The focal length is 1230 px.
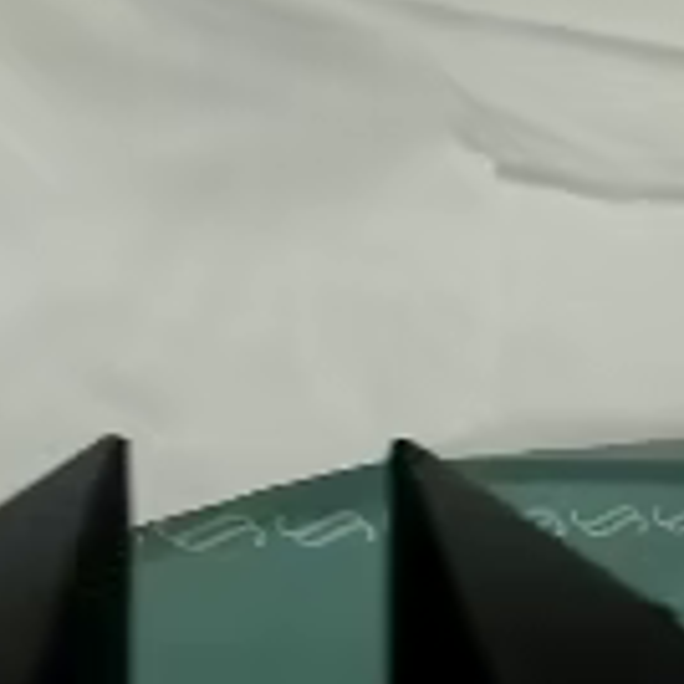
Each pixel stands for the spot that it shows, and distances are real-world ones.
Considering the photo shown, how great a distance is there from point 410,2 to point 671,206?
11.5cm

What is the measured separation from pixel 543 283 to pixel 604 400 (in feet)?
0.145

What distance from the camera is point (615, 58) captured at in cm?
38.4

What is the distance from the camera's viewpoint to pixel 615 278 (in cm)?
38.7

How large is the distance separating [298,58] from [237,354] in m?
0.081

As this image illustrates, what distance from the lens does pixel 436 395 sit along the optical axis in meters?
0.352

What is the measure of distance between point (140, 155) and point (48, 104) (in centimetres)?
2.6

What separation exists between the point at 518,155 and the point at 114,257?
131mm

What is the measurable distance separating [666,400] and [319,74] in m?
0.160

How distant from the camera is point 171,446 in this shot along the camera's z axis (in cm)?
30.9

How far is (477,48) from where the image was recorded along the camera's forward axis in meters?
0.356

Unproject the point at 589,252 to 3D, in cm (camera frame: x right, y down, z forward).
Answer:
(7.6, -2.8, 38.1)

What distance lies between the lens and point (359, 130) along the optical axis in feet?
1.101

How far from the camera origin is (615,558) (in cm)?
39.1

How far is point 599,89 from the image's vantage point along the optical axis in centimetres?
38.1

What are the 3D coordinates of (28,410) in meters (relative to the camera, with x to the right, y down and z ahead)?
(-0.074, 0.016, 0.289)

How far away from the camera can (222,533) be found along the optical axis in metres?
0.318

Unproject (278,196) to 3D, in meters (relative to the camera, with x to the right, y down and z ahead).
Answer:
(-0.017, -0.038, 0.323)
